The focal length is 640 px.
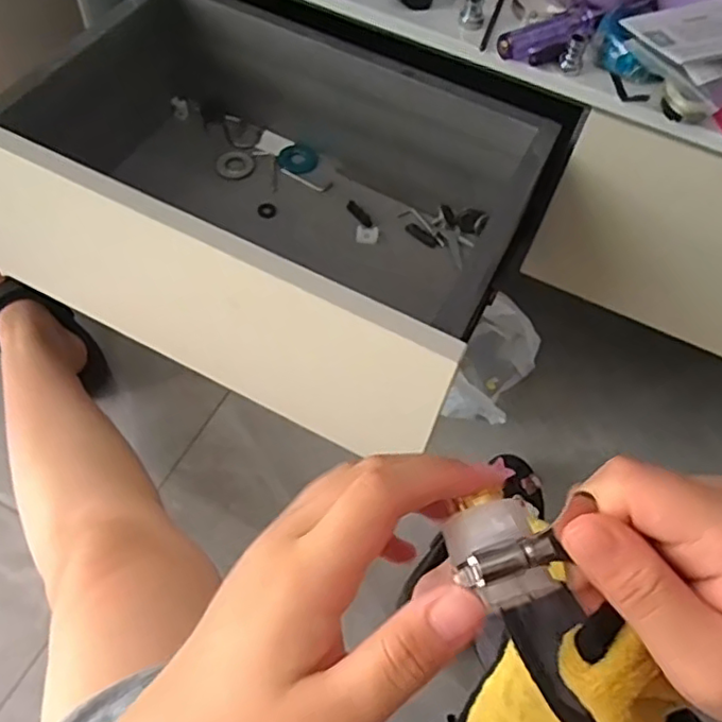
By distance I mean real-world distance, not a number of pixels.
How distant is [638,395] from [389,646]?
84.9 cm

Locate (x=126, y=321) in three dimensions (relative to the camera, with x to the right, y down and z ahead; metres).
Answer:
(-0.233, -0.040, 0.633)

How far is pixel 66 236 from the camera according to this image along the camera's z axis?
582mm

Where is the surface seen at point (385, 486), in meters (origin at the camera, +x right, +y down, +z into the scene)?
(0.008, 0.039, 0.196)

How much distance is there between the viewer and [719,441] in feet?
2.946

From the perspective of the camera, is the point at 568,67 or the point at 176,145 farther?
the point at 176,145

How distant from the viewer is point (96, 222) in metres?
0.574

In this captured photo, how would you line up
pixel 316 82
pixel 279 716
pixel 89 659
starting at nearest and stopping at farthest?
pixel 279 716 → pixel 89 659 → pixel 316 82

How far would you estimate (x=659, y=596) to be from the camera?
0.596ft

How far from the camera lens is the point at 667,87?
1.664ft

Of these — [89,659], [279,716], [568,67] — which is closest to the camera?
[279,716]

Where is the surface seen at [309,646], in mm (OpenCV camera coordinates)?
(-15, 82, 183)

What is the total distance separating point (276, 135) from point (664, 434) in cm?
67.5

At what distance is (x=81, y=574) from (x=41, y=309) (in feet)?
1.344

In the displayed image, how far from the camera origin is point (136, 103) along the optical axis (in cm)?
74.7

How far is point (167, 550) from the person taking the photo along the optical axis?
21.21 inches

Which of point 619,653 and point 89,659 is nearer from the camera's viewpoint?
point 619,653

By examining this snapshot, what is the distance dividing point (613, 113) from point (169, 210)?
0.376 meters

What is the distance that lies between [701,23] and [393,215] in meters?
0.327

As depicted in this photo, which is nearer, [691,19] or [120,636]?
[120,636]

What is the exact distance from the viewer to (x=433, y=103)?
2.040 feet

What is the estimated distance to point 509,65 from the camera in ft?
1.788

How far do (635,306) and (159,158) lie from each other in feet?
1.815
